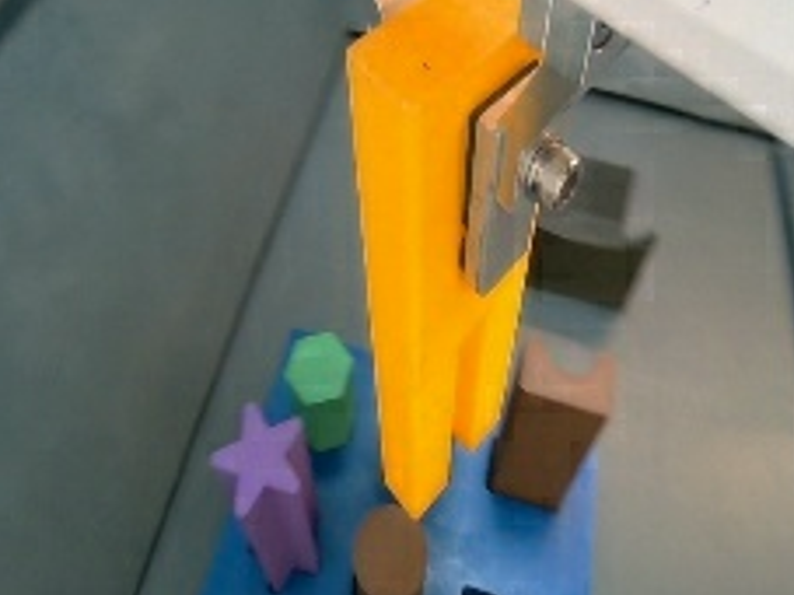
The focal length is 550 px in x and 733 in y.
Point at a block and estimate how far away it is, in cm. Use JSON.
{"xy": [320, 372], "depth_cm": 33.6}
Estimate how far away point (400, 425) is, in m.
0.185
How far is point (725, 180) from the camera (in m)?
0.579
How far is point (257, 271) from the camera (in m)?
0.493
